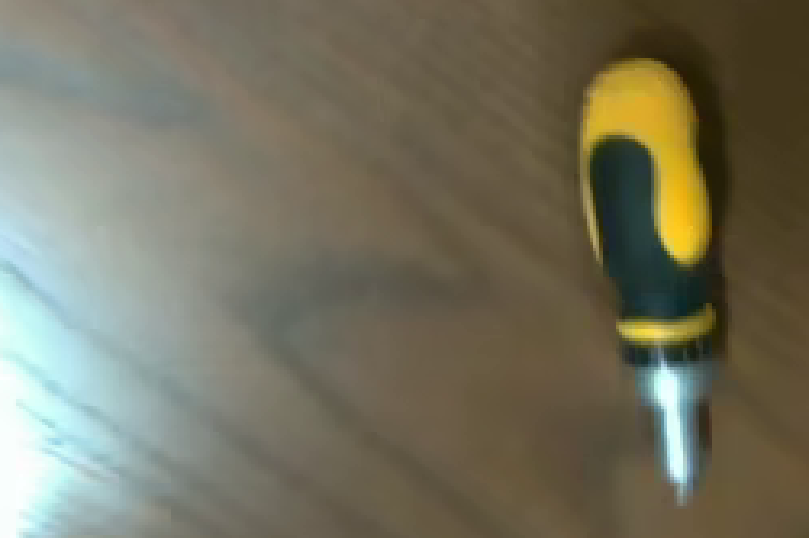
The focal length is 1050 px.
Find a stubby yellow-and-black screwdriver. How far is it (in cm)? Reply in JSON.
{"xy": [639, 130], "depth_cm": 24.3}
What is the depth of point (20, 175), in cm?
26.9
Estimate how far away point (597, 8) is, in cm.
26.2
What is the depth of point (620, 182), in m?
0.247
